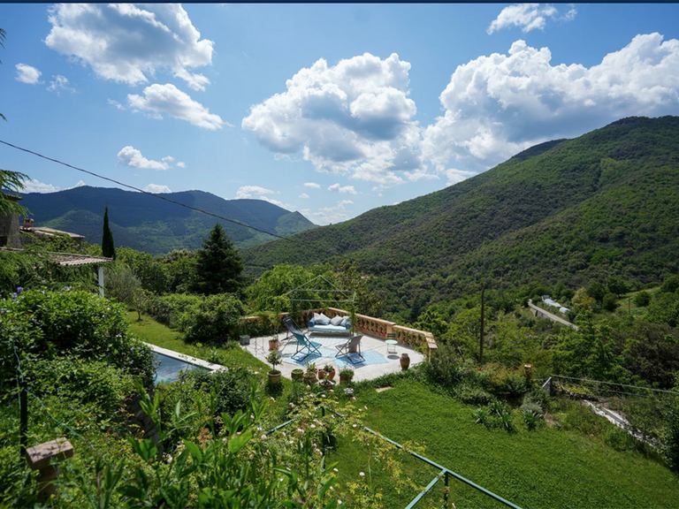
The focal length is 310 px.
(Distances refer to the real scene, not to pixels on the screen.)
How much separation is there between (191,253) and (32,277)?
2407 centimetres

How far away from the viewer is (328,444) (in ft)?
14.8

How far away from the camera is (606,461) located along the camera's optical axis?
15.8 feet

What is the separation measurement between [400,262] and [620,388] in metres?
35.9

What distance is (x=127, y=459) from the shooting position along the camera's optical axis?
1.77m

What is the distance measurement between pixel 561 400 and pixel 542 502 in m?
3.59

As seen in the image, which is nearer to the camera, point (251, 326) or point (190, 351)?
point (190, 351)

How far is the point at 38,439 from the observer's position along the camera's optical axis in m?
1.77

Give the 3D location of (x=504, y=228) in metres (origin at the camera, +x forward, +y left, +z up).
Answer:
(49.72, -26.29, 4.16)

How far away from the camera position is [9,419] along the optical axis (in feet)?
7.06

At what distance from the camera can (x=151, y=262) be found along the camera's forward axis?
1902cm

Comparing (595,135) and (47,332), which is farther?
(595,135)

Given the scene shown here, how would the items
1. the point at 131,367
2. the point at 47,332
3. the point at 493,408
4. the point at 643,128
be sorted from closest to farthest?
the point at 47,332 → the point at 131,367 → the point at 493,408 → the point at 643,128

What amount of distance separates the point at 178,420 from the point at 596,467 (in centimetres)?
608

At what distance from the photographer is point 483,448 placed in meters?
4.79

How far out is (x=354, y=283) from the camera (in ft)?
49.7

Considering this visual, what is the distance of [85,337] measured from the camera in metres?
3.74

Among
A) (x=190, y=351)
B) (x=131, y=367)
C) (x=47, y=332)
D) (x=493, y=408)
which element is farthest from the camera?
(x=190, y=351)

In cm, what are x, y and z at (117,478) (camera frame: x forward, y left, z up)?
(98, 70, -70)

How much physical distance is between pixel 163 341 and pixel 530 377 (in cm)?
968

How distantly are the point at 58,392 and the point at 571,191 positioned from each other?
2537 inches

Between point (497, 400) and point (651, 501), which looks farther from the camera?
point (497, 400)

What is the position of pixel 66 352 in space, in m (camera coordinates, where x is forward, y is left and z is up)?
(3.50, 3.06, -1.10)
